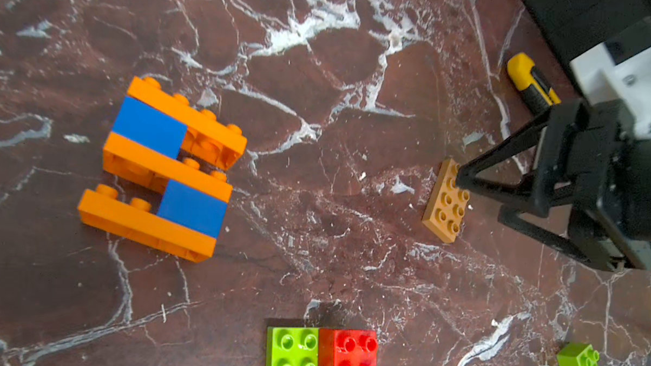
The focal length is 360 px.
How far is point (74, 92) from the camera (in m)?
0.20
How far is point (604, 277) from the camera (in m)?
0.43
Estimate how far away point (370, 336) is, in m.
0.23
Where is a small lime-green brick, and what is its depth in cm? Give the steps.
Position in the image: (293, 350)
Edge pixels: (267, 356), (318, 357)
Size in pixels = √((318 - 267)² + (357 - 356)²) = 51 px
Real size ≈ 3.3 cm
Depth = focal length × real size / size in pixels = 360 × 3.3 / 51 = 23.3 cm
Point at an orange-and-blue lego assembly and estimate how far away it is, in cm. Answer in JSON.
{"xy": [159, 129], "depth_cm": 18.4}
